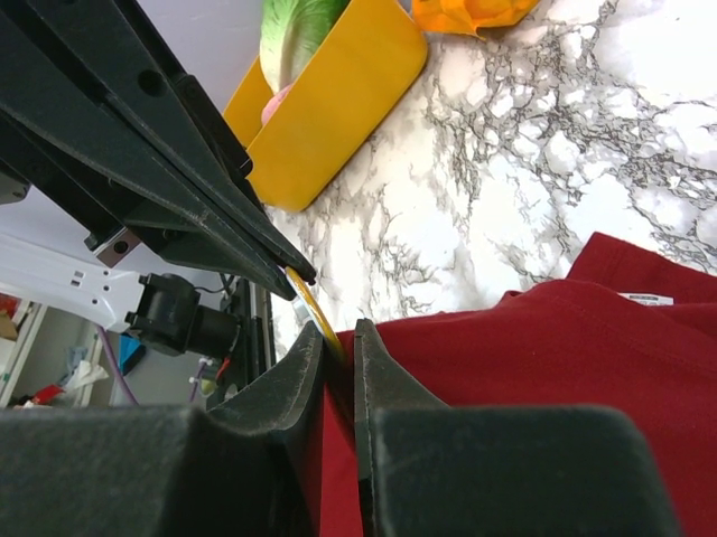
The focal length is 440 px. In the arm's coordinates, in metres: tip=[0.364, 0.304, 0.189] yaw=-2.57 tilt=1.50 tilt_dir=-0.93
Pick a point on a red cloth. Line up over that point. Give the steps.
Red cloth: at (566, 341)
Spot straight below the gripper: (563, 423)
Offset right in the image ~ 0.026 m
Offset up in the image ~ 0.031 m
Image right, in the arm's axes = (cos(yaw), sin(yaw)) = (cos(-2.57), sin(-2.57)) = (-0.841, -0.541)
Image up, in the arm's axes = (-sin(yaw), cos(yaw)) = (0.541, -0.841)
Move = offset right * image right + offset up * image up = 0.026 * (-0.841, -0.541) + 0.031 * (0.541, -0.841) = (-0.005, -0.040) m
Target = tip + move = (0.364, 0.304) + (-0.005, -0.040) = (0.359, 0.264) m
Distance to move = sqrt((-0.005)**2 + (-0.040)**2) = 0.040 m
Already lined up (within 0.02 m)? 0.040 >= 0.02, so no
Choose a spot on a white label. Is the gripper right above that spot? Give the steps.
White label: at (643, 299)
Spot straight below the gripper: (563, 423)
Offset right in the image ~ 0.063 m
Offset up in the image ~ 0.053 m
Image right, in the arm's axes = (cos(yaw), sin(yaw)) = (cos(-2.57), sin(-2.57)) = (-0.841, -0.541)
Image up, in the arm's axes = (-sin(yaw), cos(yaw)) = (0.541, -0.841)
Move = offset right * image right + offset up * image up = 0.063 * (-0.841, -0.541) + 0.053 * (0.541, -0.841) = (-0.024, -0.079) m
Target = tip + move = (0.364, 0.304) + (-0.024, -0.079) = (0.340, 0.225) m
Distance to move = sqrt((-0.024)**2 + (-0.079)**2) = 0.083 m
Lined up (within 0.02 m)? 0.083 >= 0.02, so no
